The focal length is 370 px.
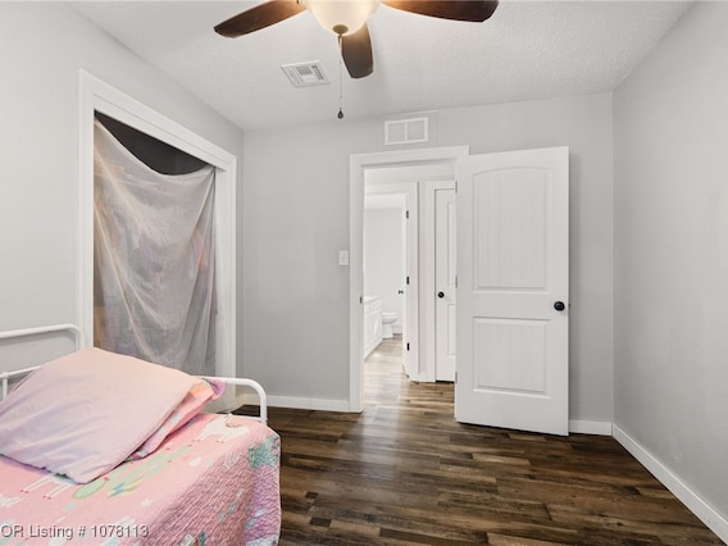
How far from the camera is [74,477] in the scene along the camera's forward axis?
3.48ft

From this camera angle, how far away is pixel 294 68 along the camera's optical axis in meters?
2.32

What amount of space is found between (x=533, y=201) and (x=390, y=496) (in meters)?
2.15

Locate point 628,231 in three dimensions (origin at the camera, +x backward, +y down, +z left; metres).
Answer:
(-2.48, -0.28, -1.75)

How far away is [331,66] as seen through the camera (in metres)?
2.32

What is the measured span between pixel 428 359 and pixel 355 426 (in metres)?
1.44

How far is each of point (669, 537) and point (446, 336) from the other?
2419mm

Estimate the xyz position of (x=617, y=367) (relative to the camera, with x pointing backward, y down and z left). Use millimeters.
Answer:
(-2649, 667, -1791)

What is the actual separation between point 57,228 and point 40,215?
3.4 inches

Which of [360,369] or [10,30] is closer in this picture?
[10,30]

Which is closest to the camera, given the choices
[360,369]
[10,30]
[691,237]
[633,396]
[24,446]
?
[24,446]

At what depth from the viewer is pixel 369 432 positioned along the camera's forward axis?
2.69 m

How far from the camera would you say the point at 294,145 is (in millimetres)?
3226

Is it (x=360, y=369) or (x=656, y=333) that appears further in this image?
(x=360, y=369)

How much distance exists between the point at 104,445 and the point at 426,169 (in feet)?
11.7

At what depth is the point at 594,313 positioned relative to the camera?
2.73 metres

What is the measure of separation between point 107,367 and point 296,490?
1.14 metres

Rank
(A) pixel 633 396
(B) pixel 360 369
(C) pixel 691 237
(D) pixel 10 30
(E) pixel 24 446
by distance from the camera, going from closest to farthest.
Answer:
(E) pixel 24 446 < (D) pixel 10 30 < (C) pixel 691 237 < (A) pixel 633 396 < (B) pixel 360 369

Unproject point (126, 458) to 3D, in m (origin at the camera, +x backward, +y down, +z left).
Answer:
(-1.16, 0.59, 0.76)

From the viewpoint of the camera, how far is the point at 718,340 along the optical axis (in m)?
1.68

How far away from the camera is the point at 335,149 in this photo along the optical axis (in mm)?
3139

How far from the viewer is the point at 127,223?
2.15 metres

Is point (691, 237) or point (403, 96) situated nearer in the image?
point (691, 237)
